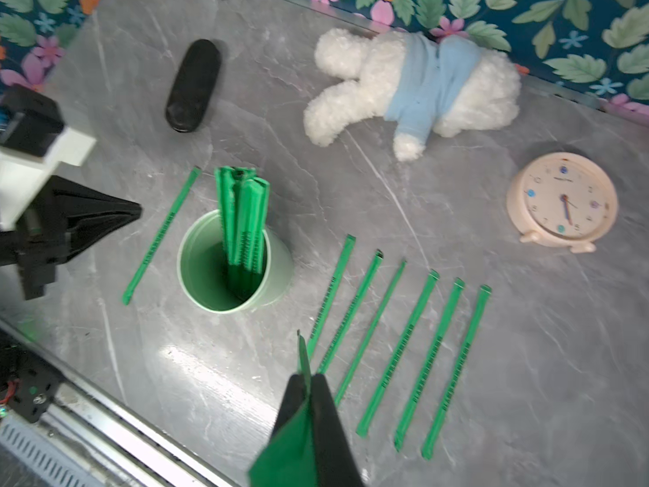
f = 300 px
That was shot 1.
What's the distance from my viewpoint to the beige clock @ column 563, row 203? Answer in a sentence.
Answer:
It's about 41.3 cm away.
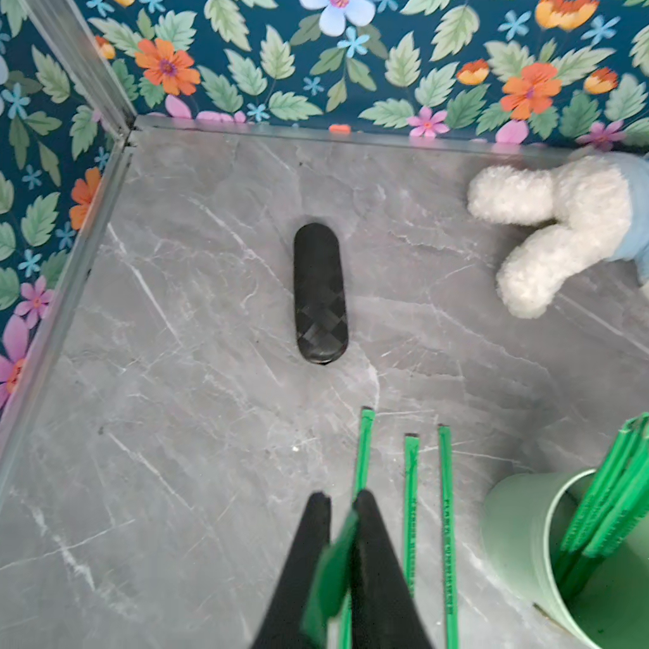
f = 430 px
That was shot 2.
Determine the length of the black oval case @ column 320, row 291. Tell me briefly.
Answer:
Around 16.6 cm long.
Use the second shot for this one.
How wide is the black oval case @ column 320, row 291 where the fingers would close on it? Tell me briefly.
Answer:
Around 5.9 cm, I'd say.
